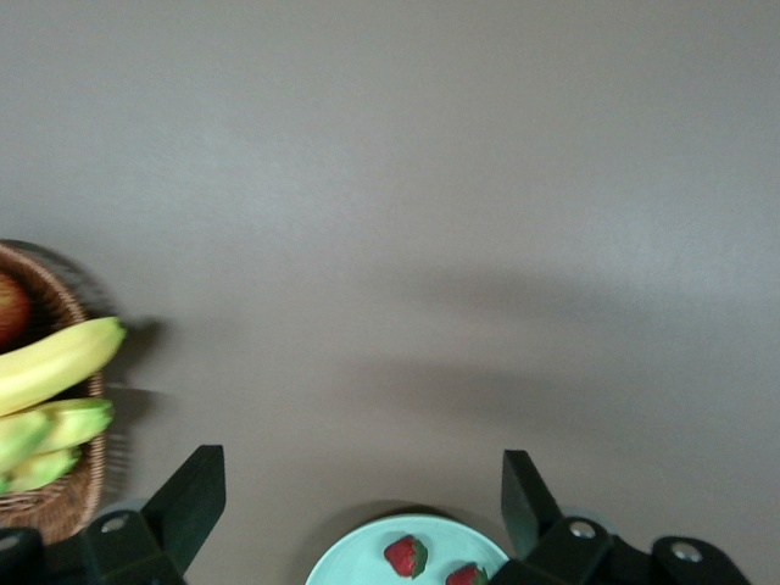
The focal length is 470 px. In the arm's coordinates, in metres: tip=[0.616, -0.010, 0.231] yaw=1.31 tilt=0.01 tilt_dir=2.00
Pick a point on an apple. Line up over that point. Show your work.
Apple: pixel (10, 307)
Spot straight below the gripper: (379, 349)
Gap right in the image ≈ -0.272 m
Gap up in the image ≈ 0.045 m
Image right, in the arm's axes = (cos(yaw), sin(yaw)) = (cos(1.31), sin(1.31)) = (0.258, 0.966)
Image up, in the arm's axes = (-sin(yaw), cos(yaw)) = (-0.966, 0.258)
Move = gap right × image right + gap up × image up = -0.272 × (0.258, 0.966) + 0.045 × (-0.966, 0.258) = (-0.114, -0.251) m
Target = tip + move = (0.616, -0.010) + (-0.114, -0.251) = (0.502, -0.261) m
Length of the move = √((-0.114)² + (-0.251)²) = 0.276 m
Already lined up (within 0.02 m)? 0.276 ≥ 0.02, so no
